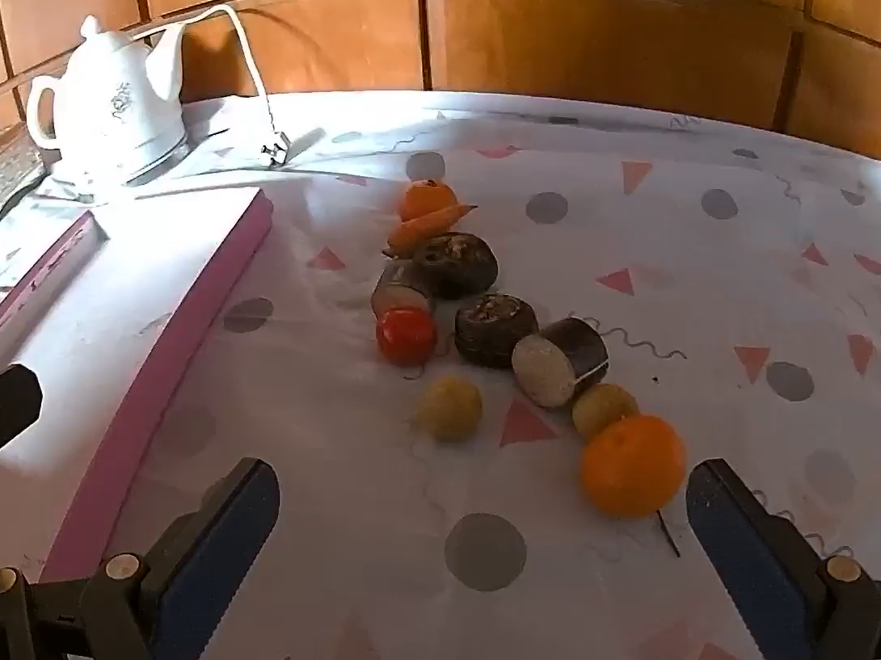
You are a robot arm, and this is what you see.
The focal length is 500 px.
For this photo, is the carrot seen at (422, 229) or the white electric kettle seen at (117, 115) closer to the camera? The carrot
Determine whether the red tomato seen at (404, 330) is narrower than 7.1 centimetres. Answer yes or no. Yes
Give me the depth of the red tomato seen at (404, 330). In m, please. Approx. 0.23 metres
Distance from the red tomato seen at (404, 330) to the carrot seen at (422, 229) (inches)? Approx. 3 inches
